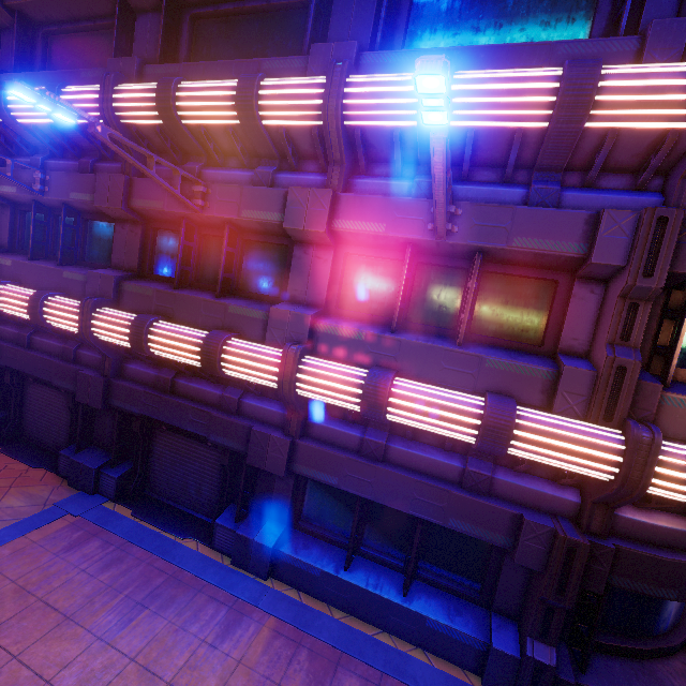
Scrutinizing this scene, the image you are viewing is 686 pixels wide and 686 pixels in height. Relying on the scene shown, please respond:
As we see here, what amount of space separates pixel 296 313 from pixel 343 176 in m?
2.61

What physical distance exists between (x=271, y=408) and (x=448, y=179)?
528 cm

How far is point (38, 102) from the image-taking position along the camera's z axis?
168 inches

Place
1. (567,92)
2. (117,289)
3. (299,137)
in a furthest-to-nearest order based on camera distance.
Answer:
(117,289)
(299,137)
(567,92)

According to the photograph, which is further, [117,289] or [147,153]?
[117,289]

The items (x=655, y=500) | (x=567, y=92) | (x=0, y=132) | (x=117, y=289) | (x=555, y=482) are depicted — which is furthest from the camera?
(x=0, y=132)

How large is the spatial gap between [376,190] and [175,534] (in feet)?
27.7

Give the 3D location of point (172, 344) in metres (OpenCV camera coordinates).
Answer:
(-3.43, 0.03, 6.89)

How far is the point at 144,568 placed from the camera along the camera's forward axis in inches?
265

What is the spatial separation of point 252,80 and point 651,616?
37.9 feet

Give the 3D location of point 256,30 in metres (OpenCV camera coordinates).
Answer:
(-1.84, -6.67, 7.32)

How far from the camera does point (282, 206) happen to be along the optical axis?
6.55 metres

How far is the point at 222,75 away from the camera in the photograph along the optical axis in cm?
683

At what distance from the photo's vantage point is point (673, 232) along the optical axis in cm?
444

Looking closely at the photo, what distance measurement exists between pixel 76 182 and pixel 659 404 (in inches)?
487

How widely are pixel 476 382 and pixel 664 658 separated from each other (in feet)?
19.1

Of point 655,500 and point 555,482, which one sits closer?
point 655,500

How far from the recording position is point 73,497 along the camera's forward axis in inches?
325

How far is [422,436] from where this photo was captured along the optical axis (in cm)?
635

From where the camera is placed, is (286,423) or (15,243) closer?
(286,423)

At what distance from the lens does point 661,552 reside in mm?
5062

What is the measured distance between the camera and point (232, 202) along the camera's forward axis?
690 centimetres

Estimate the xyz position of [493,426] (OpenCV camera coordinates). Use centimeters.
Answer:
(216, 119, 493)
